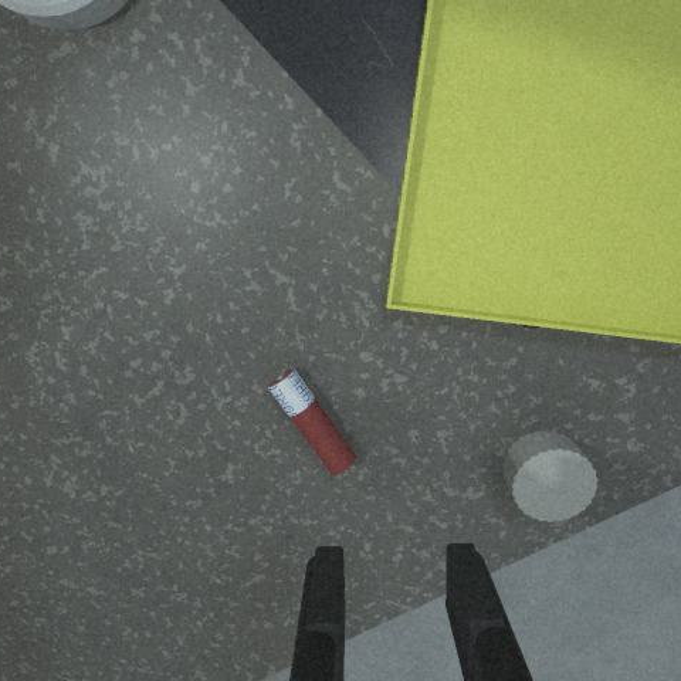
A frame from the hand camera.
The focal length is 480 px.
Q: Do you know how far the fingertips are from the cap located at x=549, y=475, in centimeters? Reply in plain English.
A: Straight-line range from the fingertips to the cap located at x=549, y=475: 14.8 cm.
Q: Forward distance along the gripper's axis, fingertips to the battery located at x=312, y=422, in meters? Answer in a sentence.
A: Along the gripper's pointing direction, the battery located at x=312, y=422 lies ahead of the fingertips by 0.118 m.
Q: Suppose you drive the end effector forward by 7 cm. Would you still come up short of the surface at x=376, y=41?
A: yes
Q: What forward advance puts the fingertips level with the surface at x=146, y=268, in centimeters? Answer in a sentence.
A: To be level with the surface at x=146, y=268, the gripper must still advance 13.2 cm.
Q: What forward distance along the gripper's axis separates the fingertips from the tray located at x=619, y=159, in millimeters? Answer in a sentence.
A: Along the tool axis, the tray located at x=619, y=159 sits beyond the tool tip by 113 mm.
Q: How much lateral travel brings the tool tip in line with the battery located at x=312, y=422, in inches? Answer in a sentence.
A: Measured sideways from the fingers, the position of the battery located at x=312, y=422 is 1.4 in left.
